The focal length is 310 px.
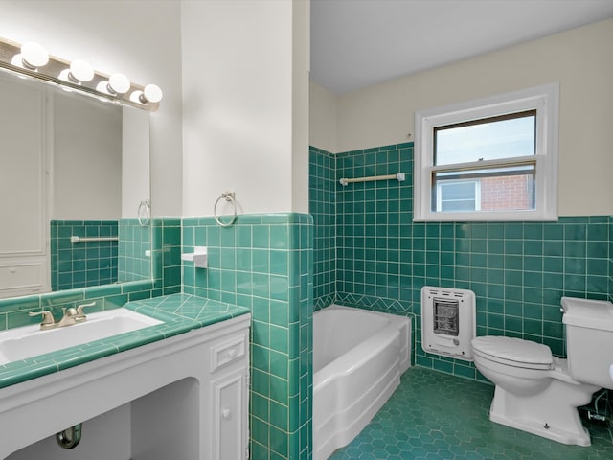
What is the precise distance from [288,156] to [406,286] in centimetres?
182

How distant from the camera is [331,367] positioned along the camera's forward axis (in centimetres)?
179

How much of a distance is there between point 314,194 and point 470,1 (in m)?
1.65

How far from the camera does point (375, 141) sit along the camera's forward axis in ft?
9.24

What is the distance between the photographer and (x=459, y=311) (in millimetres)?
2408

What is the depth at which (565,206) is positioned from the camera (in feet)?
6.75

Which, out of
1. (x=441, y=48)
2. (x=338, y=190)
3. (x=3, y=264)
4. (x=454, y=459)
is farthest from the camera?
(x=338, y=190)

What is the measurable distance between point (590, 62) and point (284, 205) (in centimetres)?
225

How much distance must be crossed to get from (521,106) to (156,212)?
8.44 feet

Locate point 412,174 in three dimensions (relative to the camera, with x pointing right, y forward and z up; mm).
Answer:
(903, 2619, 470)

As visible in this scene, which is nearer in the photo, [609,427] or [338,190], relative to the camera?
[609,427]

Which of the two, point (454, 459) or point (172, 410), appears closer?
point (172, 410)

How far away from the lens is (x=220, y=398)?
1.29m

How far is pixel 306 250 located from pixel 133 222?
908 mm

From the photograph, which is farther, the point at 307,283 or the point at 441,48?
the point at 441,48

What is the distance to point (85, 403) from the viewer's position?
3.01 ft

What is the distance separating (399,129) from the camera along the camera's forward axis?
2.69 metres

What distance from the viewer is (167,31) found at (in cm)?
167

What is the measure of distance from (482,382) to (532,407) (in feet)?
1.53

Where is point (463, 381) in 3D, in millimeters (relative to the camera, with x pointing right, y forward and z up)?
(1208, 2369, -1171)

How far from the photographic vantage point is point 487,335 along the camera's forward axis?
7.61 ft

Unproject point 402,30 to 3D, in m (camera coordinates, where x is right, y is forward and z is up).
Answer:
(0.64, 2.05, 1.34)

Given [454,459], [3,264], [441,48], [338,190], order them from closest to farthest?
[3,264], [454,459], [441,48], [338,190]
